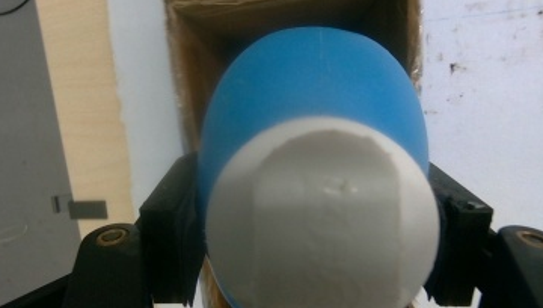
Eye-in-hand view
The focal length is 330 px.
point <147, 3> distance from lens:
0.30 metres
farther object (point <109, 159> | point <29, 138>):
Point <29, 138>
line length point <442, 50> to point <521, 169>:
0.12 metres
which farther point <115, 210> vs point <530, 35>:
Point <115, 210>
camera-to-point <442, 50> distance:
0.27 metres
